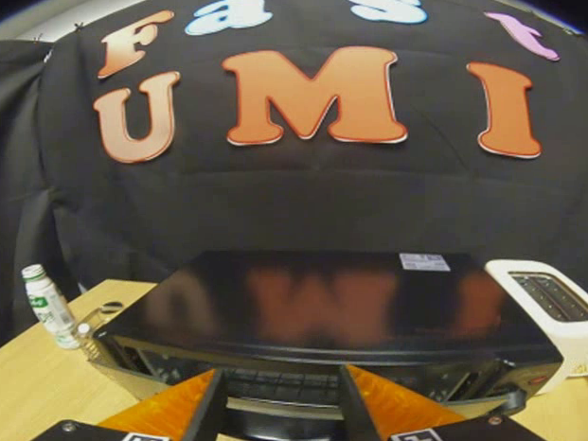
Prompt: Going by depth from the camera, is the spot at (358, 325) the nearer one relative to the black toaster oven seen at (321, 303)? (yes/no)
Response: Yes

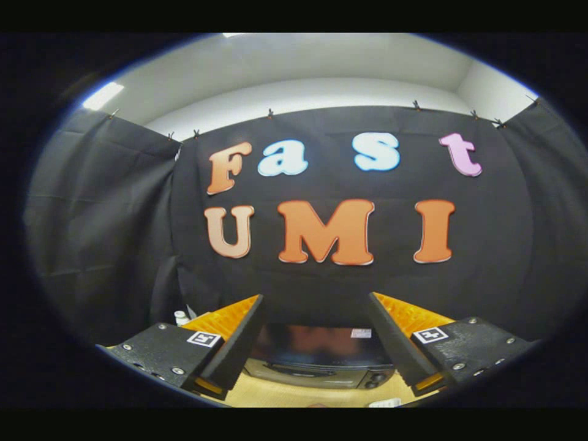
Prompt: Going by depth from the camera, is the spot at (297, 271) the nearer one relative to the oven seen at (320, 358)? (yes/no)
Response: No

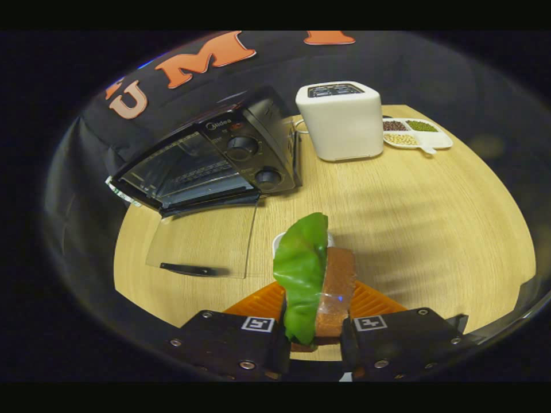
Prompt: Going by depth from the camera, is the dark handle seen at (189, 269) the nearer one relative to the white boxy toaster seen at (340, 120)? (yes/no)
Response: No

